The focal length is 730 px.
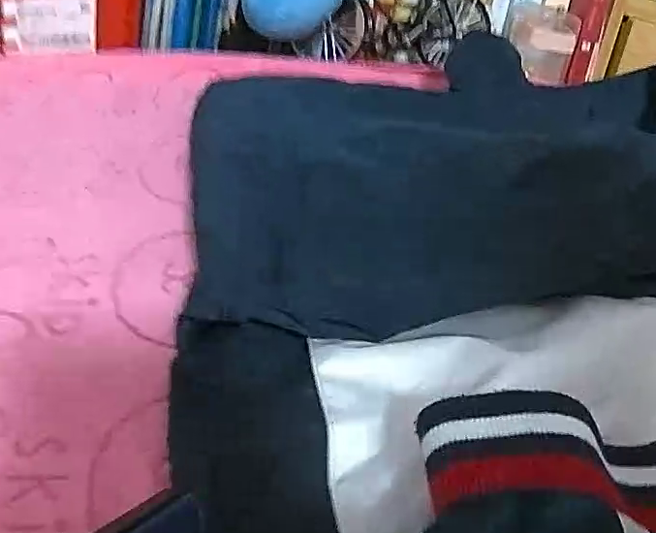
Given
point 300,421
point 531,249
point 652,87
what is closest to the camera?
point 300,421

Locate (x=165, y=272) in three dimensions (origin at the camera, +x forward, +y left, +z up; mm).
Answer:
(286, 66, -2)

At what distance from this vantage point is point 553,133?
38.7cm

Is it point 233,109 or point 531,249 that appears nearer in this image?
point 531,249

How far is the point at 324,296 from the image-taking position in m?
0.253

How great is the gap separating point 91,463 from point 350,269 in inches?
4.56

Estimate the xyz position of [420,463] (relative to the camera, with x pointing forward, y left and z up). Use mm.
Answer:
(202, -26, -57)

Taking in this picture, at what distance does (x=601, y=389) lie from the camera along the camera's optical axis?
9.17 inches

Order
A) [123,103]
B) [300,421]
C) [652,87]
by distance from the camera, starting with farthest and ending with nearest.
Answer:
[652,87] → [123,103] → [300,421]

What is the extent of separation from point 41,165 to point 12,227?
5.7cm

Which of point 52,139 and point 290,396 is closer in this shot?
point 290,396

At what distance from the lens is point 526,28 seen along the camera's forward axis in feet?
1.754

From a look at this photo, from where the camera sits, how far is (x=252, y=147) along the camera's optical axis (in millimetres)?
325

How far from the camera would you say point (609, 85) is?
0.501 meters

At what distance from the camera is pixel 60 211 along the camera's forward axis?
315 millimetres

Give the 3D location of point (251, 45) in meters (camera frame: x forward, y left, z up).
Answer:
(0.496, 0.057, 0.156)

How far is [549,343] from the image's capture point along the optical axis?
0.818 ft

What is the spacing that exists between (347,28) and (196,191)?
0.893 ft

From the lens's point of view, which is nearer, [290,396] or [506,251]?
[290,396]

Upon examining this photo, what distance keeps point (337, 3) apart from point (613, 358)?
0.329m

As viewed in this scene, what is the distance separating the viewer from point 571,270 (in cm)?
27.8

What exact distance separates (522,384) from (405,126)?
0.566 feet

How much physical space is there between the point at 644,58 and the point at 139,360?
1.579ft
